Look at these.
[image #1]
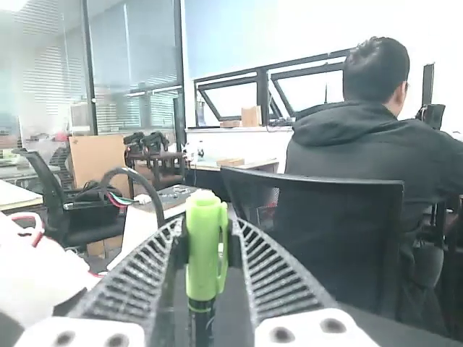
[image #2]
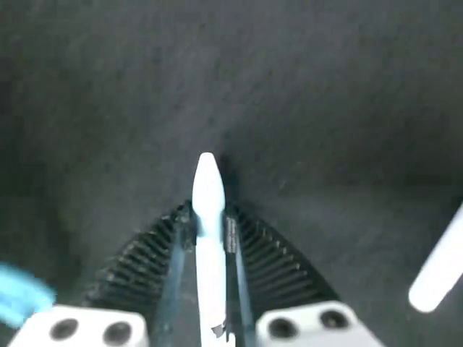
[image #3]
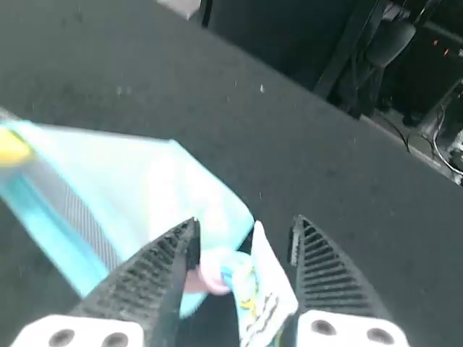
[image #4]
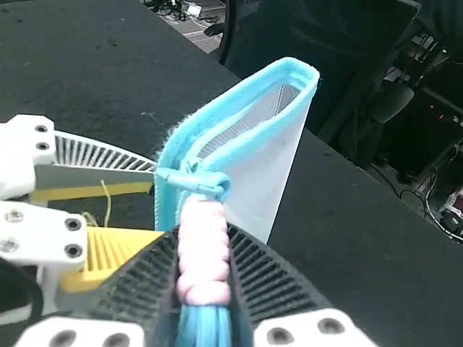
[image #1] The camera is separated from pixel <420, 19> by 5.5 feet.
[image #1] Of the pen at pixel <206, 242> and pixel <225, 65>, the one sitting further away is pixel <225, 65>.
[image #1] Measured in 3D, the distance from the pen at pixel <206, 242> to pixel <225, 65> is 9.1 feet.
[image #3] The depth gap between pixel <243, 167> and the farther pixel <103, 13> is 0.3 feet.
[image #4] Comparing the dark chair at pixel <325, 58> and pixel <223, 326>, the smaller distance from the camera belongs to pixel <223, 326>.
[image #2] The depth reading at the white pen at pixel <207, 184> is 0.4 feet.
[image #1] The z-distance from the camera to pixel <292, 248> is 2.7 feet.
